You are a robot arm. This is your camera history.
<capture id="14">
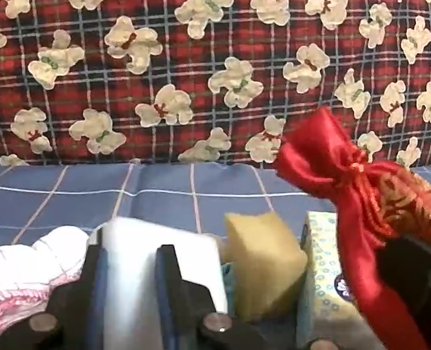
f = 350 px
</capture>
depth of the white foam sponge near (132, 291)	114 mm
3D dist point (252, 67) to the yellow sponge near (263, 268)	317 mm
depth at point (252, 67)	460 mm
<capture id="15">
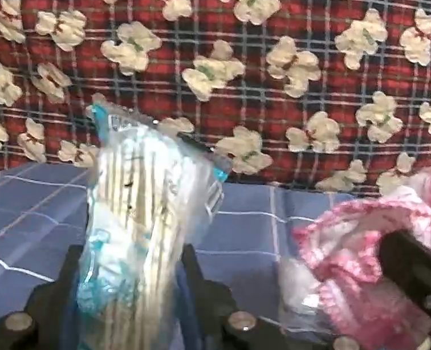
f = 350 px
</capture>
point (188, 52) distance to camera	424 mm
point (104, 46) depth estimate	420 mm
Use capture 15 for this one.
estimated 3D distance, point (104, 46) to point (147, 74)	71 mm
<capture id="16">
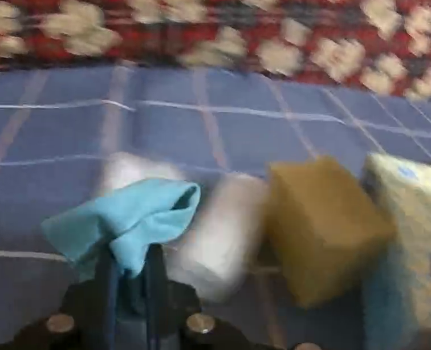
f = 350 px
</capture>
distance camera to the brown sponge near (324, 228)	154 mm
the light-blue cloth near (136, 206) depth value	114 mm
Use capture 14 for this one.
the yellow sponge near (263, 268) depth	217 mm
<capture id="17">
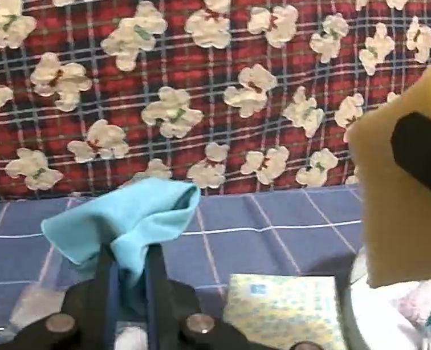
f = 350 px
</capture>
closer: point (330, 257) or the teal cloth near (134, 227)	the teal cloth near (134, 227)
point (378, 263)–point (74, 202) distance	422 mm
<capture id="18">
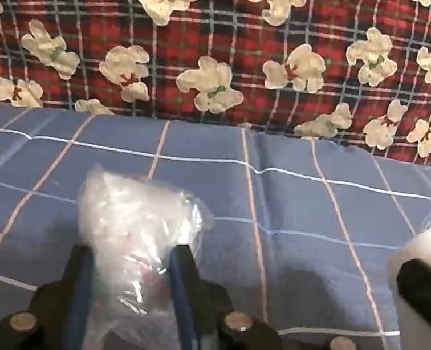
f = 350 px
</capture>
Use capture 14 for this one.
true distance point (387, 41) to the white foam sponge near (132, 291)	558 mm
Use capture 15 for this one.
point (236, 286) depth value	285 mm
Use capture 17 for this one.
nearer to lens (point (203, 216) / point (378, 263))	point (378, 263)
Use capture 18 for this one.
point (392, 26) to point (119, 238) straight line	396 mm
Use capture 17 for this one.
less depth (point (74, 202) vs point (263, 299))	point (263, 299)
